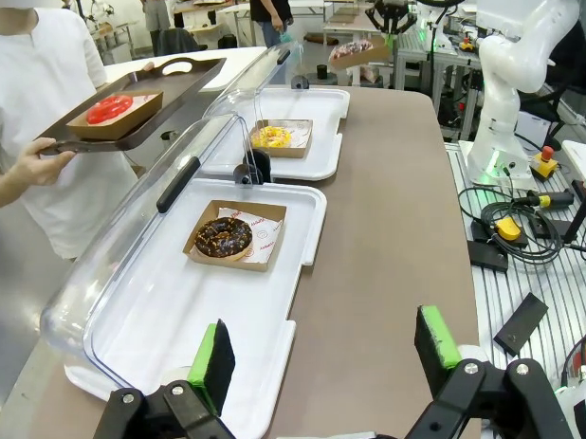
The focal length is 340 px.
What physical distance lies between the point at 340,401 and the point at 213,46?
4.645 m

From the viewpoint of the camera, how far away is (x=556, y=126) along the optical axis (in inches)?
74.01

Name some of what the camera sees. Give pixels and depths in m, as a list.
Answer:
- yellow donut (271, 137): 0.765 m
- table (397, 198): 0.634 m
- red donut (109, 109): 0.486 m
- dark chocolate donut (224, 235): 0.543 m

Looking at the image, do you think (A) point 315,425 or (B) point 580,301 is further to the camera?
(B) point 580,301

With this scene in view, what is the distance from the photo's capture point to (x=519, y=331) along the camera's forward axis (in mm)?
536

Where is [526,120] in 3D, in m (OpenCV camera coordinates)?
(1.549, -0.657, 1.845)

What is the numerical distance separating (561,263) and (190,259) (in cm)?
83.2

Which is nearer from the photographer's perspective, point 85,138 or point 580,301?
point 85,138

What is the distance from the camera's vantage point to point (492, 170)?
878 millimetres

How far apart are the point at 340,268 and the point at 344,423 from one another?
0.235 m

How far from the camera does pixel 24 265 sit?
173.9cm

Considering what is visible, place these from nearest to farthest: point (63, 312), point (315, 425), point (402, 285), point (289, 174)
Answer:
1. point (63, 312)
2. point (315, 425)
3. point (402, 285)
4. point (289, 174)

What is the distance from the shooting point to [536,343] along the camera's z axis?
0.520 m

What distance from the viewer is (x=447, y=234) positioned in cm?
55.8

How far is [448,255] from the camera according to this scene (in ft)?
1.722

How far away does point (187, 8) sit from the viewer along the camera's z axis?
3764 millimetres

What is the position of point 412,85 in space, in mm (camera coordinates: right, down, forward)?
(1186, -1335, 3117)

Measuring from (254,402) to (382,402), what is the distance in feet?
0.505
